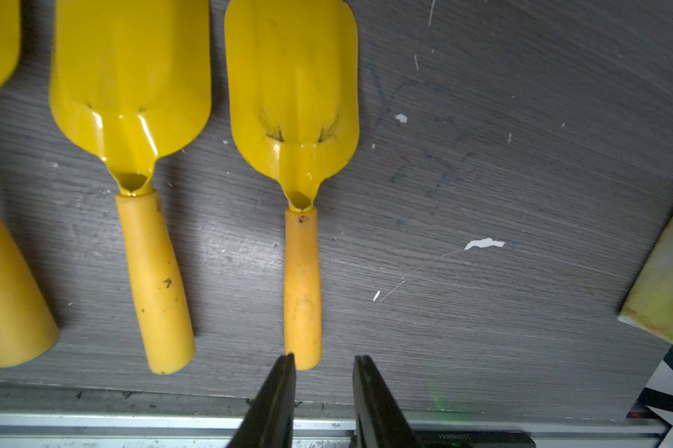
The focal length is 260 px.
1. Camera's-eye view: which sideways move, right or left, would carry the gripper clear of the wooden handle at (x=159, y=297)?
right
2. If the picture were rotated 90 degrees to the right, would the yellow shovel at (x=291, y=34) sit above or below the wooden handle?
below
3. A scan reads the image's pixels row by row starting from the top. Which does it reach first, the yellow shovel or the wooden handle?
the yellow shovel
